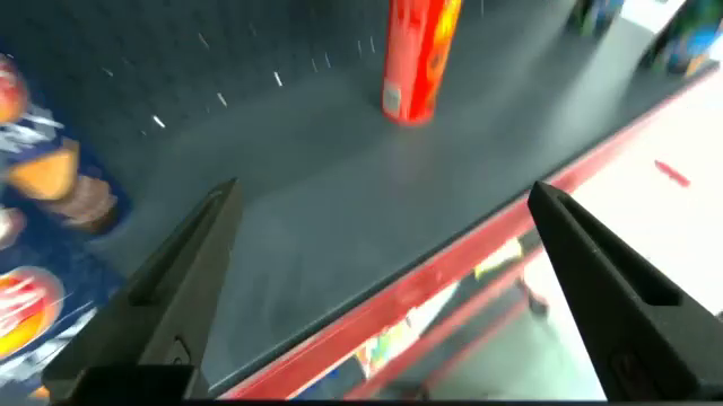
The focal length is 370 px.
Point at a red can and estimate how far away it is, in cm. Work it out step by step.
Pixel: (418, 56)
Edges: (386, 58), (445, 64)
Size in the image = √((445 - 386)² + (64 - 58)²) = 59 px
Actual size ≈ 6.4 cm
Depth = focal length · actual size / size in the image = 370 · 6.4 / 59 = 40.1 cm
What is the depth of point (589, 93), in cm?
49.6
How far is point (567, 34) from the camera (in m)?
0.59
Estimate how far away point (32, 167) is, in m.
0.27
